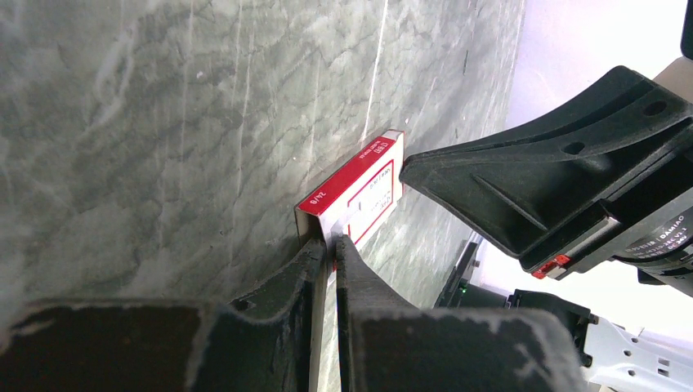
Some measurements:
Give me the range from the camera to point (252, 112). Tell me briefly.
Answer: Depth: 10.4 centimetres.
Between point (464, 40) and point (582, 363), what's closest to the camera? Tell me briefly.
Answer: The closer one is point (464, 40).
Give me the range from the camera to point (183, 371). Tell me briefly.
Answer: The depth is 3.0 centimetres.
I want to know how far point (252, 112) is from point (582, 363). Tell me briefly.
Answer: About 42.1 centimetres apart.
How far from the camera would you say point (69, 201) is? Tell me briefly.
Answer: Approximately 6.9 centimetres.
